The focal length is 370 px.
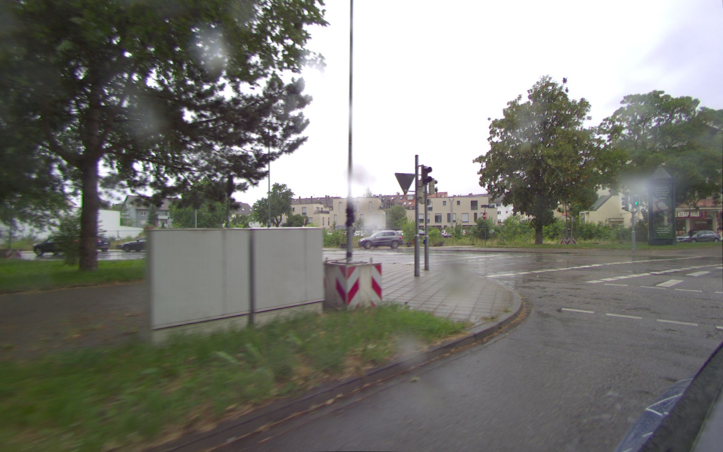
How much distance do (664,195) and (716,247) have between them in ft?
14.8

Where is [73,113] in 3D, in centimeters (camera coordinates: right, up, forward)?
(-779, 287, 1030)

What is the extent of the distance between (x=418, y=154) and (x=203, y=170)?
7678 millimetres

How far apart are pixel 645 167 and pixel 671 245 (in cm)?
701

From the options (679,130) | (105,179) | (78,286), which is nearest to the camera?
(78,286)

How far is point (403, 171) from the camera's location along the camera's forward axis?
1296cm

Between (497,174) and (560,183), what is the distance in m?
4.87

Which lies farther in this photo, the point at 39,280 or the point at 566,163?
the point at 566,163

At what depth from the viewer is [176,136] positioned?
9.87 m

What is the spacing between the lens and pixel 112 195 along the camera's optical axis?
12.9 m

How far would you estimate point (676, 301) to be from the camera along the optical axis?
7.16 m

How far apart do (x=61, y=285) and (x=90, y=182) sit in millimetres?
4216

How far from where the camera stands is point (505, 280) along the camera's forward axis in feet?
33.8

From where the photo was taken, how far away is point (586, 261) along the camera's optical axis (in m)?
14.9

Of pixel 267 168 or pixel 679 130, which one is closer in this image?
pixel 267 168

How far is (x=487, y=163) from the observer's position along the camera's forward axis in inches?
1270

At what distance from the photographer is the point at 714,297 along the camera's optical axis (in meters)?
7.56

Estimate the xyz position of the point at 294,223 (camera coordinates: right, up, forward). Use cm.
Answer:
(-89, -3, 537)

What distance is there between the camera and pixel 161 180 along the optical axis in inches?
549

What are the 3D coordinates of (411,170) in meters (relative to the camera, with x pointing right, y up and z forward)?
(1.94, 1.73, 13.18)

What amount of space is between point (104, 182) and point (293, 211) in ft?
38.1

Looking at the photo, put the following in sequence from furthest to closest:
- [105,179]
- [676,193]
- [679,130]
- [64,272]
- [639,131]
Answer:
[639,131] → [679,130] → [676,193] → [105,179] → [64,272]

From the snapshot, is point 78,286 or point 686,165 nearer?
point 78,286
